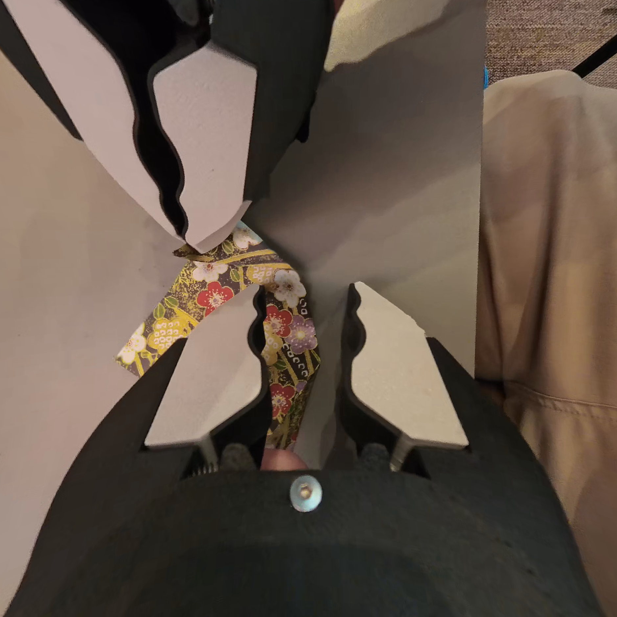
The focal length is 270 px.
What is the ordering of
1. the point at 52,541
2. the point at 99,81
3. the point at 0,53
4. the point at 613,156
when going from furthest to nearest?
the point at 613,156, the point at 0,53, the point at 99,81, the point at 52,541

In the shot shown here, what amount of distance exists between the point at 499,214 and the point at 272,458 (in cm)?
21.4

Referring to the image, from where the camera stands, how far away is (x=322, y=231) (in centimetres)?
14.6

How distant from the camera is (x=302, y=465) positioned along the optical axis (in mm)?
144

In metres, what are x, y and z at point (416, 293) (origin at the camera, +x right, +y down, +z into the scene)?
(0.060, -0.008, 0.146)

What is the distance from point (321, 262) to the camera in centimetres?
14.6

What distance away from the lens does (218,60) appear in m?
0.06

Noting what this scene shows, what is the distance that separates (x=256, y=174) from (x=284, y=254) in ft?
0.20

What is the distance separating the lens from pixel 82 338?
0.15 metres

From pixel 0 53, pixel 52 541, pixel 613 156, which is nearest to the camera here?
pixel 52 541

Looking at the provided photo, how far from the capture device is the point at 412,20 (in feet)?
0.46

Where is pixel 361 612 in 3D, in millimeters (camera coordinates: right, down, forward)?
(7, 42, 37)

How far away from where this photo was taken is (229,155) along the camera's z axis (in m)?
0.08

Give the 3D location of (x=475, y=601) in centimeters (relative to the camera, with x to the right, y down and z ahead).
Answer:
(2.4, 4.2, 3.8)

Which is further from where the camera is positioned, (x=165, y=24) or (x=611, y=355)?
(x=611, y=355)

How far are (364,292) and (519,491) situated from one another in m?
0.08

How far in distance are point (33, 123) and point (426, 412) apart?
23.2 cm

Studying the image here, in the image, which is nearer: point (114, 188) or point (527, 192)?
point (114, 188)

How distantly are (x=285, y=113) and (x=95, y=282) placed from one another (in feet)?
0.46

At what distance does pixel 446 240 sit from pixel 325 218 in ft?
0.22

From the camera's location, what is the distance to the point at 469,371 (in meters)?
0.15

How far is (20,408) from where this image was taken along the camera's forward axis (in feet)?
0.49

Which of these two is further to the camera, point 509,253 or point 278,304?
point 509,253
